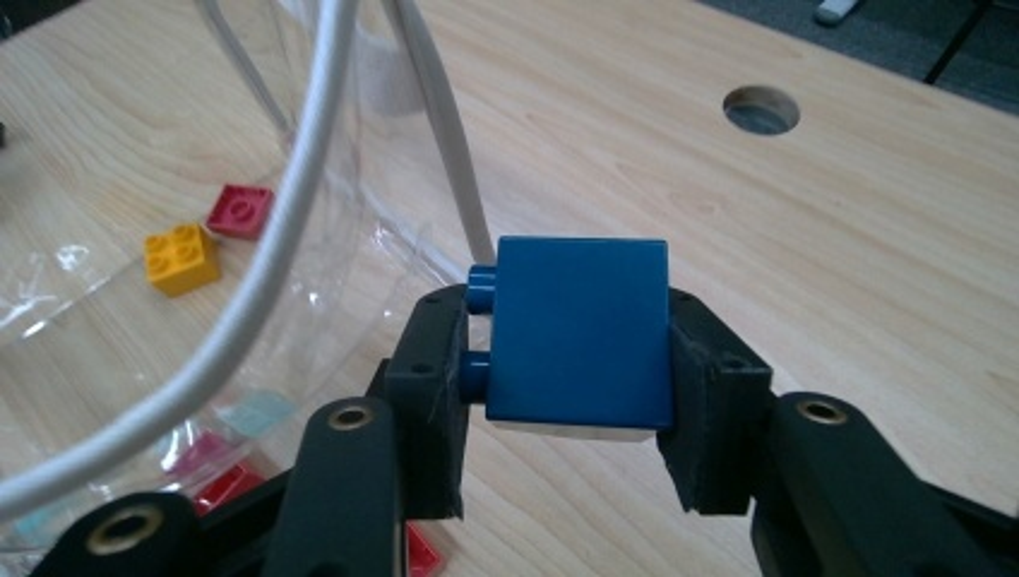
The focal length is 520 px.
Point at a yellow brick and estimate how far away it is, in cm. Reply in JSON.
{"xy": [181, 263], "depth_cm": 29.0}
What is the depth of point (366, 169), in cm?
34.5
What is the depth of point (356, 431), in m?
0.07
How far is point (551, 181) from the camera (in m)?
0.33
